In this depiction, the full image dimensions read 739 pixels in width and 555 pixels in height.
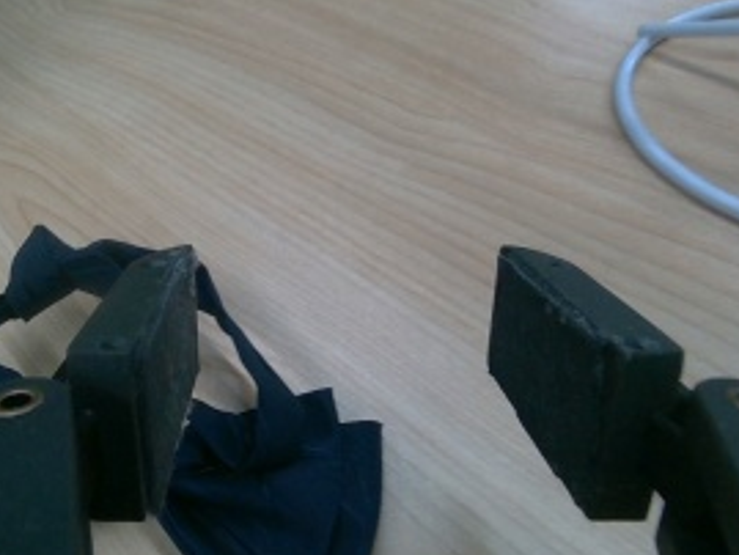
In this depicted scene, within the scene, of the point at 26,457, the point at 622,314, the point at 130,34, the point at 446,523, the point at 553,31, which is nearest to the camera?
the point at 26,457

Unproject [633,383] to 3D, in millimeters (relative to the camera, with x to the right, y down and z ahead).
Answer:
(30, 12, 74)

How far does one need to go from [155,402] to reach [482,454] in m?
0.096

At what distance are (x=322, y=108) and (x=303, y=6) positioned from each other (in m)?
0.084

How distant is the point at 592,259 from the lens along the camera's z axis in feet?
0.596

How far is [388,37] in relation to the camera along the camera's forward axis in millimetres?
263

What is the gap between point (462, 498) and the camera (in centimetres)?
14.1

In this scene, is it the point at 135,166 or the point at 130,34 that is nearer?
the point at 135,166

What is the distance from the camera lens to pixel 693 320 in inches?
6.62

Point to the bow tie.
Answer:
[267,468]

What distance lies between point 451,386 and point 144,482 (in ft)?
0.330

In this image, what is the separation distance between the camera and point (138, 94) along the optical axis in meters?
0.250

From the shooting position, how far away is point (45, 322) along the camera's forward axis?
17.5 centimetres

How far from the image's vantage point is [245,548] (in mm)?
130

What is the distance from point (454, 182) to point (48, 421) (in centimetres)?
16.4

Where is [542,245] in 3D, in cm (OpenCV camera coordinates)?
(5.1, -1.0, 18.5)

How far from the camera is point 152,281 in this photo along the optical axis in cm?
8.5
